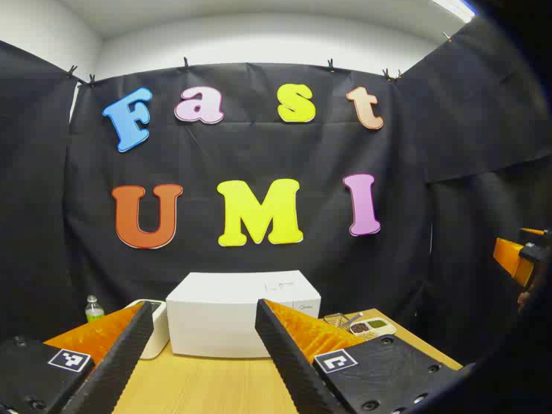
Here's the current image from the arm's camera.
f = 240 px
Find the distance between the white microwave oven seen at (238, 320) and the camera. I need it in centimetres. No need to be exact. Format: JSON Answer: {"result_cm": 52}
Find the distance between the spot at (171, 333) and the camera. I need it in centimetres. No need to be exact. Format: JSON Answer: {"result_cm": 50}
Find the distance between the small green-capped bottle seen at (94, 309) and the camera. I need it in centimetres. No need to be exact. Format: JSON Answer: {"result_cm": 47}
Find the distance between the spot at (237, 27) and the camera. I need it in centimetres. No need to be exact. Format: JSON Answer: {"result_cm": 123}
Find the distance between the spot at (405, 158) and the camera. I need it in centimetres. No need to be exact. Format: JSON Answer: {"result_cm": 101}
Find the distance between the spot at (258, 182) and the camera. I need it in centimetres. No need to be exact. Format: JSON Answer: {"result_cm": 94}
